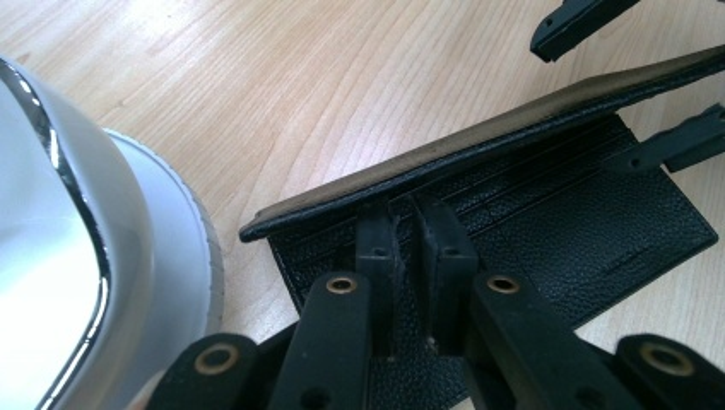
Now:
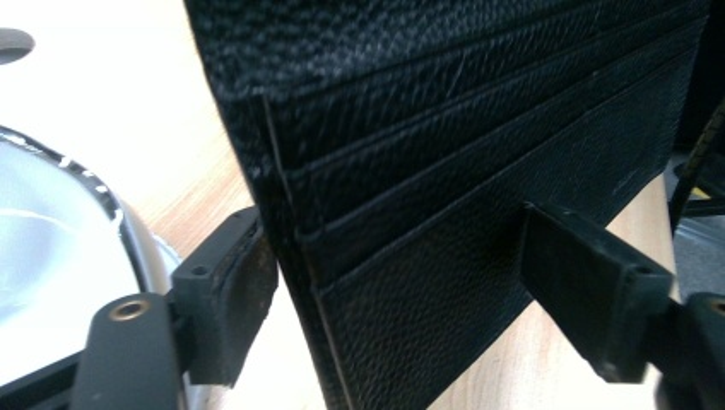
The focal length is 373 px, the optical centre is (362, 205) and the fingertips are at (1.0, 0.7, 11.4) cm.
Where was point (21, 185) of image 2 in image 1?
out of view
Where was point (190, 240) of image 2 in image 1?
[198, 161]
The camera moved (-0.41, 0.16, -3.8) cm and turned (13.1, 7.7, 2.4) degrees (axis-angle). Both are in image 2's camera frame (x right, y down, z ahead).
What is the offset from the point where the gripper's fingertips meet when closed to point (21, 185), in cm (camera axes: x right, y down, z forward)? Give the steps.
In image 1: out of view, so can't triangulate
Depth by eye ≈ 13.9 cm
Right of the camera ≈ -12.9 cm
Down from the camera ≈ -0.8 cm
Offset = (right, down, depth) − fingertips = (-12.9, -0.8, 13.9) − (1.0, 0.7, 11.4) = (-13.9, -1.5, 2.5) cm
Between the fingers? no
